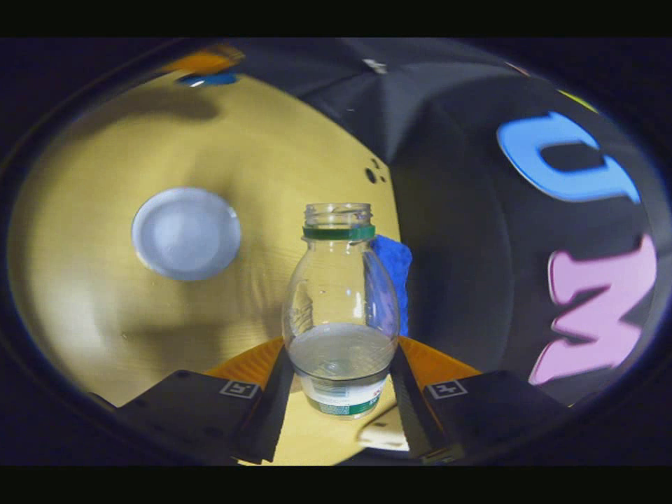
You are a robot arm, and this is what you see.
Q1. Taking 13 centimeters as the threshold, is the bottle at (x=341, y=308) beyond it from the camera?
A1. no

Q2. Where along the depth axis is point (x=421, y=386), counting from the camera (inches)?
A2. Depth: 3.0 inches.

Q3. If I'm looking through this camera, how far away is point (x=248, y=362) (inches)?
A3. I'd say 3.9 inches.

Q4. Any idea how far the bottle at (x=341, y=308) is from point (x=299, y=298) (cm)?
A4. roughly 2.0 centimeters

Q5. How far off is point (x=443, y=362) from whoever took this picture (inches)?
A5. 3.7 inches, roughly.

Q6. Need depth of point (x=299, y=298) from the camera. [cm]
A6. Looks like 10.2 centimeters.

